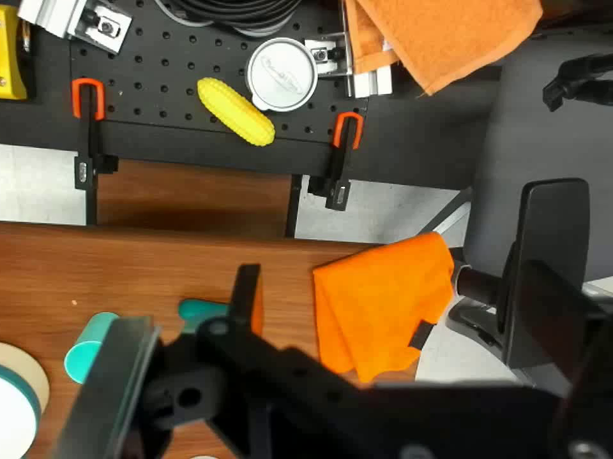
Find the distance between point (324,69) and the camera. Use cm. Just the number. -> 45.4
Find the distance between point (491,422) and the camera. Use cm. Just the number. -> 8.6
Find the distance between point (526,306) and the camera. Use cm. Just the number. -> 15.6
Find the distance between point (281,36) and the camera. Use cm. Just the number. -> 44.9
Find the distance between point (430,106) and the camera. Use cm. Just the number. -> 50.7
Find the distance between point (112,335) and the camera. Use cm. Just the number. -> 10.9
